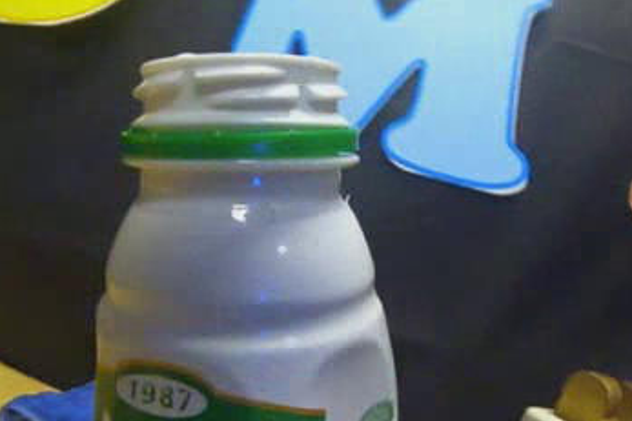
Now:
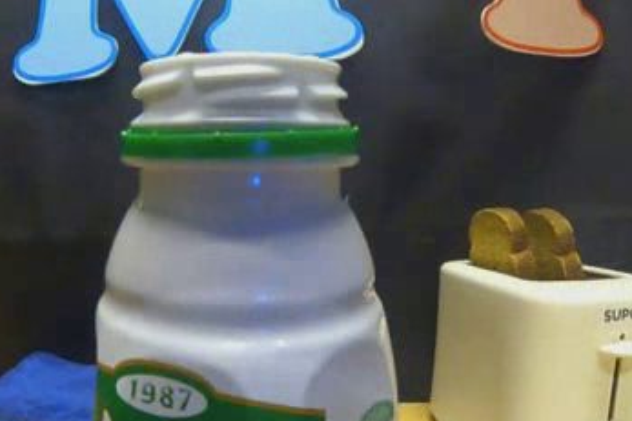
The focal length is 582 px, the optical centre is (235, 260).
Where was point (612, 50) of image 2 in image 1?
out of view
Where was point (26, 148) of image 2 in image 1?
hidden
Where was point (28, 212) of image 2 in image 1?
hidden
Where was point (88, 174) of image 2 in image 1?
hidden
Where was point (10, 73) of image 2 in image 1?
hidden
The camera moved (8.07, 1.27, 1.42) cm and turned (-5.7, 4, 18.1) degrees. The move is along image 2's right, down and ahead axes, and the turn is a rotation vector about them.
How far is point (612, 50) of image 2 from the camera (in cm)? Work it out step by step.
In image 1: out of view, so can't triangulate
Estimated depth ≈ 49.4 cm
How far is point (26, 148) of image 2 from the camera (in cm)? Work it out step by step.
In image 1: hidden, so can't triangulate
Estimated depth ≈ 56.7 cm
